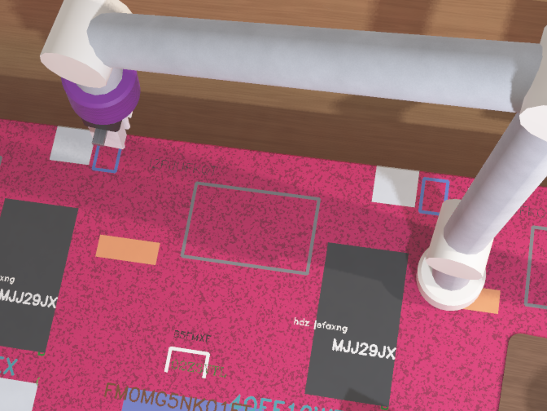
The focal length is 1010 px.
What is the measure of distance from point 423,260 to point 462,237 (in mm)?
207

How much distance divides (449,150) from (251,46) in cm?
71.7

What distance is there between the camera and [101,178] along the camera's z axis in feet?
4.07

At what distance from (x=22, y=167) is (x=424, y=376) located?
21.56 inches

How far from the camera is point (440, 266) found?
3.303 feet

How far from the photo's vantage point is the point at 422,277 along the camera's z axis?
1.13m

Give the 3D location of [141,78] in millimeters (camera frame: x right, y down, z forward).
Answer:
(-174, -167, 1335)

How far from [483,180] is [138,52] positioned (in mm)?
289

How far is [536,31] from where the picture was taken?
3.428ft

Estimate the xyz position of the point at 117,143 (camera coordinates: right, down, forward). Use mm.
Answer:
(-155, -62, 1005)

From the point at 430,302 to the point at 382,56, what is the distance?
52.8 cm

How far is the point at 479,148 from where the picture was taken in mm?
1370

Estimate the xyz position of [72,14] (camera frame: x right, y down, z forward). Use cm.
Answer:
(-16.1, -15.3, 81.3)

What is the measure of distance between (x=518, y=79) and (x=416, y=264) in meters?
0.56

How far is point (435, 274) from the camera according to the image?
1105mm

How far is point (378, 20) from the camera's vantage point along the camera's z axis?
3.538 ft

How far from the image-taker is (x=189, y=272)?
1.19m

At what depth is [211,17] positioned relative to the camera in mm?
1135
